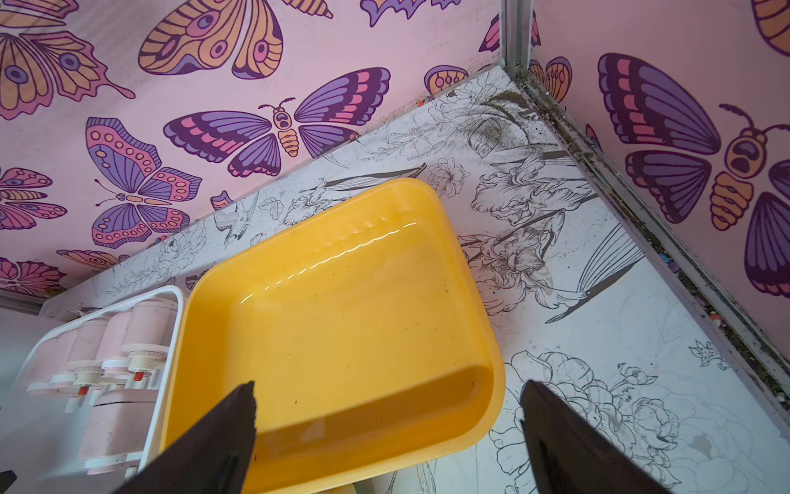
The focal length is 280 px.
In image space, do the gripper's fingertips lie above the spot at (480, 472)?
yes
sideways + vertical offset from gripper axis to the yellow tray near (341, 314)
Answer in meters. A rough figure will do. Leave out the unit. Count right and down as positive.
[-0.06, 0.15]
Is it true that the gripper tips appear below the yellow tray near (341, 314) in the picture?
yes
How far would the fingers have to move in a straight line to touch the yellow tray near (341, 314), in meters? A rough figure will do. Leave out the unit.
0.27
